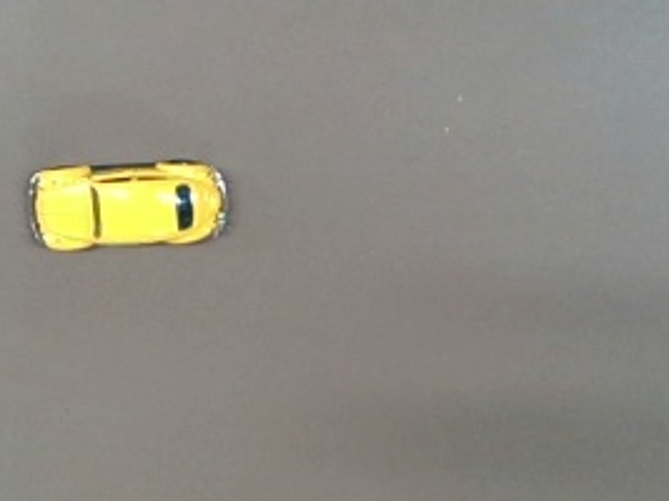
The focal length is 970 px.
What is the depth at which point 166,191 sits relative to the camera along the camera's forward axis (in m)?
0.530

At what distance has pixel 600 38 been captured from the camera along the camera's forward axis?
0.570 m

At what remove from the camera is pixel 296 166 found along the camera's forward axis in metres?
0.566

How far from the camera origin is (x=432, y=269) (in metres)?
0.584

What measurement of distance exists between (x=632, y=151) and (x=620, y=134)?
0.013 meters

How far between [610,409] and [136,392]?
0.289 meters

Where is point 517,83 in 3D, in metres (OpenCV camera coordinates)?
(0.104, -0.096, 0.570)

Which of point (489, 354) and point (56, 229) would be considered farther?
point (489, 354)

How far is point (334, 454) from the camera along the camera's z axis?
60.0cm

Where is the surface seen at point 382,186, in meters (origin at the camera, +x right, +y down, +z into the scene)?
(0.027, -0.037, 0.573)

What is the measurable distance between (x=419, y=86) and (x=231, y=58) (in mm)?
109

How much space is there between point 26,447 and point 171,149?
0.204m

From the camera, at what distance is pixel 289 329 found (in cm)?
58.4

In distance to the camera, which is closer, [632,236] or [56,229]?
[56,229]

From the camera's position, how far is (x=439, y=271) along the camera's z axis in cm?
58.5

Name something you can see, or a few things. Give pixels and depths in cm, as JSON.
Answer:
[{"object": "car", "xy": [131, 206], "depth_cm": 52.7}]

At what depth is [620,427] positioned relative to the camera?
24.15 inches

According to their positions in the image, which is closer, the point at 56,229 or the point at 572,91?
the point at 56,229
